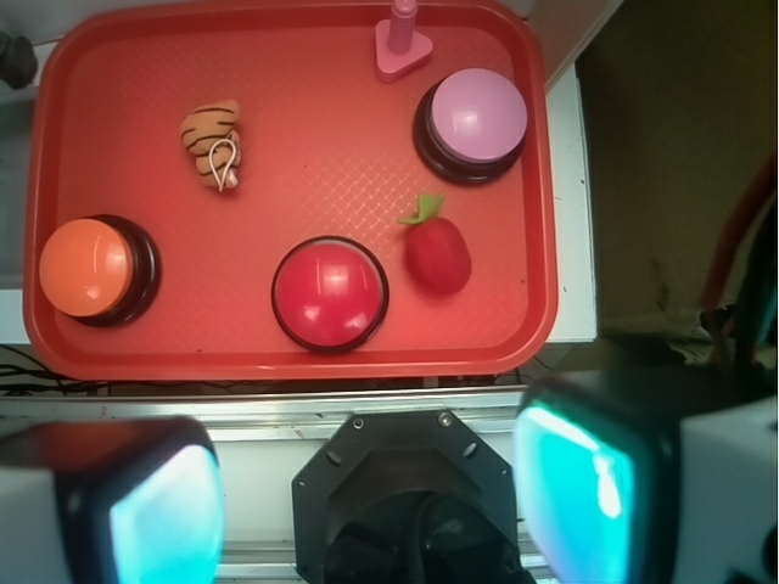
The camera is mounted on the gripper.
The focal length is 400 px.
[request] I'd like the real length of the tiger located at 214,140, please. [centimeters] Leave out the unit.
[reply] 5.7
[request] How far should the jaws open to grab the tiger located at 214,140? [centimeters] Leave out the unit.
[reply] 3.8
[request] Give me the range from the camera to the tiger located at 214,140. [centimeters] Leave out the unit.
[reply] 27.3
